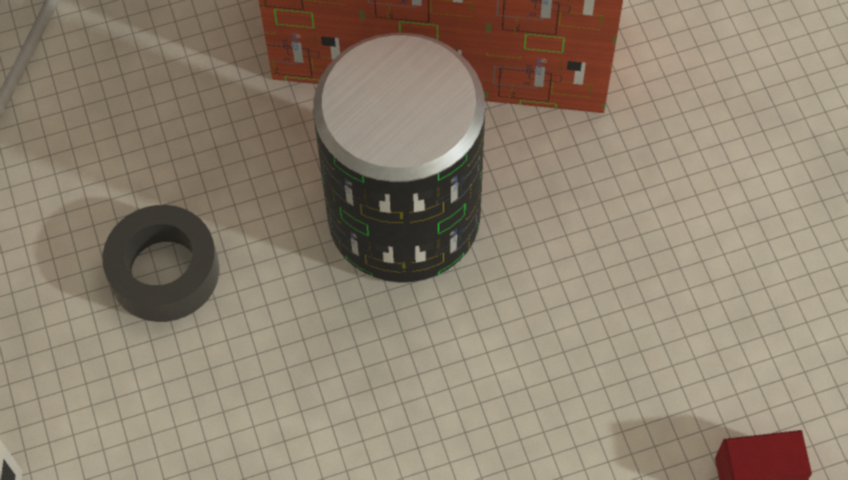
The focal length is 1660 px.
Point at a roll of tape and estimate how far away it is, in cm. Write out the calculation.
Location: (150, 233)
Opposite edges: (142, 208), (179, 318)
Apparent size = √((179 - 142)² + (318 - 208)²) = 116 px
Actual size ≈ 5.6 cm
Distance from the camera = focal length × actual size / apparent size = 1660 × 5.6 / 116 = 80.1 cm
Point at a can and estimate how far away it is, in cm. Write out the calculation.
Location: (401, 155)
Opposite edges: (319, 158), (482, 158)
Apparent size = 482 - 319 = 163 px
Actual size ≈ 7.1 cm
Distance from the camera = focal length × actual size / apparent size = 1660 × 7.1 / 163 = 72.3 cm
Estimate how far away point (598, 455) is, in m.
0.753
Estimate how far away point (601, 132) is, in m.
0.828
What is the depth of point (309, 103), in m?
0.837
